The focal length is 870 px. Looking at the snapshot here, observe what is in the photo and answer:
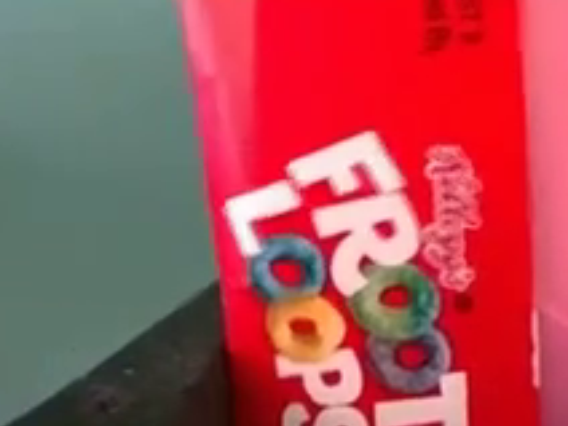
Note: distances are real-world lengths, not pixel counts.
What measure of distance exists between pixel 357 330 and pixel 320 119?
0.020 m

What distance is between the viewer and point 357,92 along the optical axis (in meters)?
0.076

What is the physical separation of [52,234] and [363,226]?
139 mm

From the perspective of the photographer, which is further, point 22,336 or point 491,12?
point 22,336

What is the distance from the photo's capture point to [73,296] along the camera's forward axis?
0.207m

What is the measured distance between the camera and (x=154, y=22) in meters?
0.193

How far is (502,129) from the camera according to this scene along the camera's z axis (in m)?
0.075

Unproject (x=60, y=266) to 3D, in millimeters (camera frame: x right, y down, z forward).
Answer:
(-51, 12, 205)

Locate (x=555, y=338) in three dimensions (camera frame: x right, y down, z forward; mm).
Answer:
(25, 12, 80)

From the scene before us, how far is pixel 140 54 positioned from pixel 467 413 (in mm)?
135

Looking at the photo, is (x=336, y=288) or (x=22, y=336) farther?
(x=22, y=336)

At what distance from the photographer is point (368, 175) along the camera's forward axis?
0.077 m

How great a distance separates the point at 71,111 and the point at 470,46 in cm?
13.9

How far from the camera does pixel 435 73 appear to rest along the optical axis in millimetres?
74

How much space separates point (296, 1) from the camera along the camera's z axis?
0.244 feet

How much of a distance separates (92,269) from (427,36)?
14.6cm

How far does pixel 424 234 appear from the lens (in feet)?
0.255

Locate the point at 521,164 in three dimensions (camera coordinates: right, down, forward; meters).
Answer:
(0.021, -0.004, 0.076)

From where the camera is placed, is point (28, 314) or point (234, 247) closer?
point (234, 247)

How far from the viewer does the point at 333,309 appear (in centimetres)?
8.0
